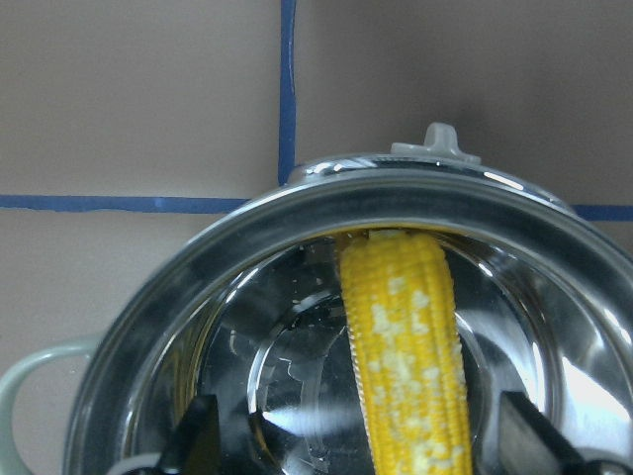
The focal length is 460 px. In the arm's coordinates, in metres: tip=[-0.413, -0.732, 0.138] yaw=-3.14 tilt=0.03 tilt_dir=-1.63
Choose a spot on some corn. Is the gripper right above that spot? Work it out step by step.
Corn: at (397, 282)
Spot straight below the gripper: (341, 329)
Error right in the image ≈ 0.021 m
Error up in the image ≈ 0.037 m
Image right, in the arm's axes = (cos(yaw), sin(yaw)) = (cos(-3.14), sin(-3.14)) = (-1.000, -0.002)
Image up, in the arm's axes = (-sin(yaw), cos(yaw)) = (0.002, -1.000)
Move = error right × image right + error up × image up = 0.021 × (-1.000, -0.002) + 0.037 × (0.002, -1.000) = (-0.021, -0.037) m
Goal = tip + move = (-0.413, -0.732) + (-0.021, -0.037) = (-0.434, -0.769) m
Length of the move = √((-0.021)² + (-0.037)²) = 0.043 m
Lined up (within 0.02 m)? 0.043 ≥ 0.02, so no
